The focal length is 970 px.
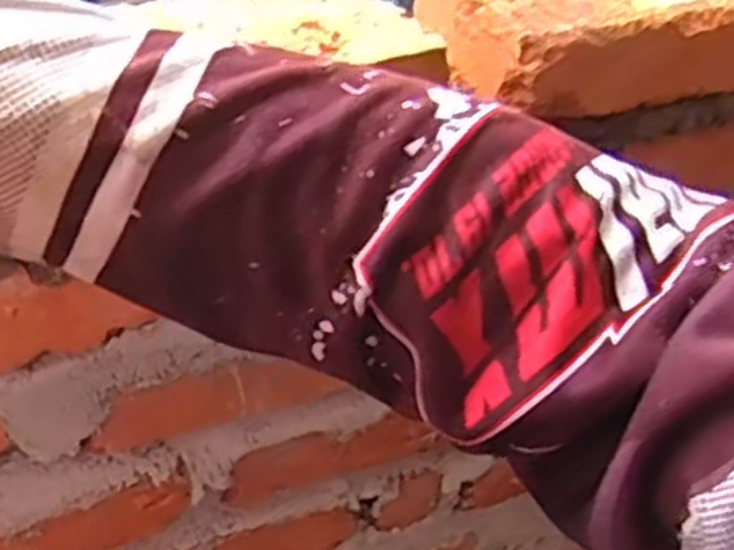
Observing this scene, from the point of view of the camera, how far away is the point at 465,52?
53.0 centimetres

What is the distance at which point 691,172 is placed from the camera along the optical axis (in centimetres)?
62.3

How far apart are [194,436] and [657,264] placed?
0.32 m

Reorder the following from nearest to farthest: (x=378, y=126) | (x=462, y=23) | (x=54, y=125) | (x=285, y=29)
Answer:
(x=54, y=125), (x=378, y=126), (x=285, y=29), (x=462, y=23)

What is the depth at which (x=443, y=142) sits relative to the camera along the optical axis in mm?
278

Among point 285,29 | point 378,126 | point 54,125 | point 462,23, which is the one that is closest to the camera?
point 54,125

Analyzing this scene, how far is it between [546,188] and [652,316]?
4.5 centimetres

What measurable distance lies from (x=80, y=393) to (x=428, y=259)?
0.25 metres

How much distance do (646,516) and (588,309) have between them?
0.204ft

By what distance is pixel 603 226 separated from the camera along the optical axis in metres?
0.29

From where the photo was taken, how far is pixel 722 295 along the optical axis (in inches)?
10.77

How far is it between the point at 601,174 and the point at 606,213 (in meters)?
0.02

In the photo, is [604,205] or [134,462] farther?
[134,462]

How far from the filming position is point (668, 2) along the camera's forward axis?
0.55 meters

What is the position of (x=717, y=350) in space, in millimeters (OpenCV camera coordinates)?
(89, 20, 263)

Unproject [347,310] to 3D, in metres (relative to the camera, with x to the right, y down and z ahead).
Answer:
(-0.006, 0.010, 0.281)

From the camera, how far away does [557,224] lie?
0.919 feet

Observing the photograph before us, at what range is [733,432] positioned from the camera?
0.26 meters

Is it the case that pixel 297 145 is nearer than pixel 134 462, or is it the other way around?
pixel 297 145

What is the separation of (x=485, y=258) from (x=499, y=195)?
0.68 inches

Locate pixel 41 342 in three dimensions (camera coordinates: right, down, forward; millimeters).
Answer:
(-151, 31, 436)

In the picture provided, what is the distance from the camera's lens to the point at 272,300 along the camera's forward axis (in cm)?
28.3

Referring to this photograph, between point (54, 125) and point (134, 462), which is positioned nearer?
point (54, 125)
